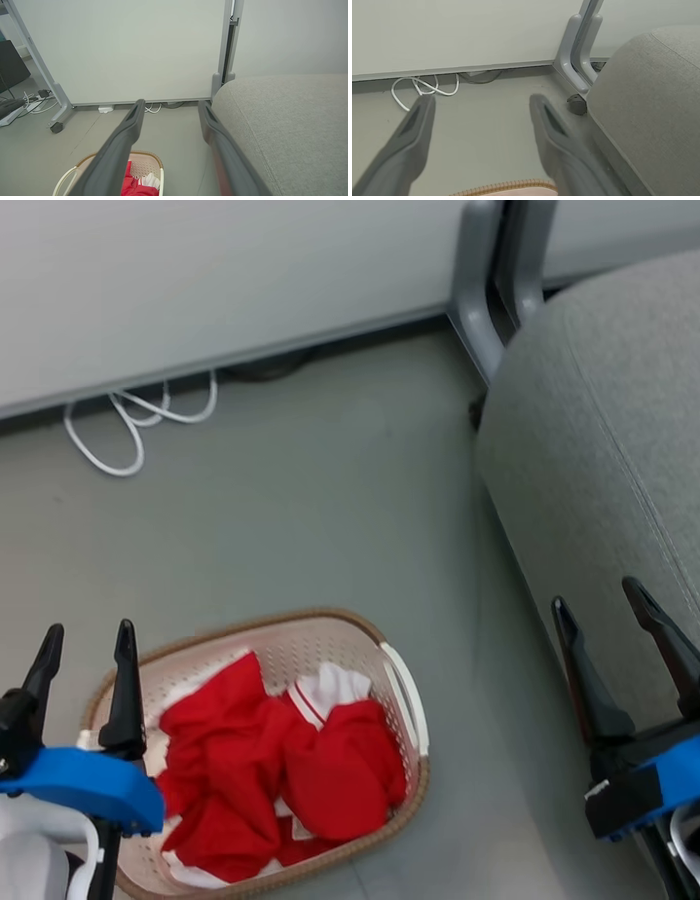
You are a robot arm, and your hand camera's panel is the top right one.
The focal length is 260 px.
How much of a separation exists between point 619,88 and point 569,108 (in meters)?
0.273

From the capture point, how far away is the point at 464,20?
2.035ft

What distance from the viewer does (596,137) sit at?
64.7 cm

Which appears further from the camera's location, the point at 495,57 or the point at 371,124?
the point at 495,57

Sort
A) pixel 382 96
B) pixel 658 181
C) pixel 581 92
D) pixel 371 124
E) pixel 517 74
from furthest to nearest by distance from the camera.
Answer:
pixel 517 74, pixel 581 92, pixel 382 96, pixel 371 124, pixel 658 181

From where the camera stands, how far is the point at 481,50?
70.8 centimetres

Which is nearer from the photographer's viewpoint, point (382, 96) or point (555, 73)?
point (382, 96)

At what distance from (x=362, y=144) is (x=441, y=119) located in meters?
0.197

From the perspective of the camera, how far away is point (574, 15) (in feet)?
2.498

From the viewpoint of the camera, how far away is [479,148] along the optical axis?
619mm

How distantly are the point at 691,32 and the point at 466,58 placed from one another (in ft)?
1.710

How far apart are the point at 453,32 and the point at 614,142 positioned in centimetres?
45.9

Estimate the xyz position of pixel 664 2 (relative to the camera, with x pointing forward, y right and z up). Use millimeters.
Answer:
(869, 455, 316)

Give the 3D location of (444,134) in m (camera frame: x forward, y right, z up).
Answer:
(0.626, -0.205, -0.092)

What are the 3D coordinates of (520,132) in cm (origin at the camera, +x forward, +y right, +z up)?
(69.0, -1.4, -9.2)

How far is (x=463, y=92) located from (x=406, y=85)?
17.2 centimetres

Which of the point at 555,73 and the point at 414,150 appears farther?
the point at 555,73

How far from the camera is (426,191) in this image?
0.510 metres

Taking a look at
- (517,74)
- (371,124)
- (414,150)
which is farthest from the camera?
(517,74)

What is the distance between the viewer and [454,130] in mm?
641

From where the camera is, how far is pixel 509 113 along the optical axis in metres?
0.734

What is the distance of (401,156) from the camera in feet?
0.238

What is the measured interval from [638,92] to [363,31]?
1.970ft
